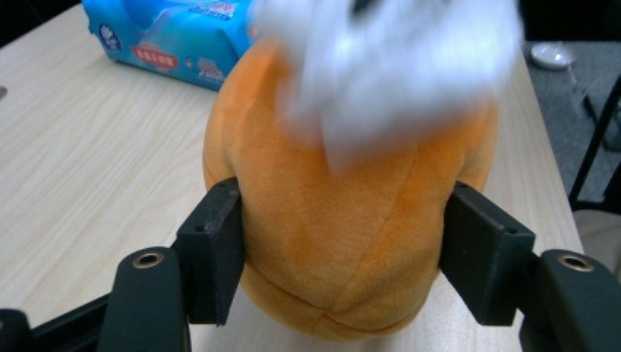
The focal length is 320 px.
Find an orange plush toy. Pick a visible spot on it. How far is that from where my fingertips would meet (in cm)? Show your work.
Where the fingertips would meet: pixel (337, 197), depth ~ 11.4 cm
Orange plush toy: pixel (343, 222), depth ~ 7.8 cm
Ahead = object depth - fingertip depth = 7.8 - 11.4 = -3.6 cm
Right of the fingertips ~ -0.2 cm
Down from the fingertips ~ 0.4 cm
Distance = sqrt(ahead**2 + right**2 + down**2) = sqrt((-3.6)**2 + (-0.2)**2 + 0.4**2) = 3.6 cm
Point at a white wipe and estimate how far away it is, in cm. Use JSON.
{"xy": [402, 63], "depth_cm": 5.3}
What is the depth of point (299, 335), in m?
0.151
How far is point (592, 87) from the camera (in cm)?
120.5
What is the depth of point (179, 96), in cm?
29.2
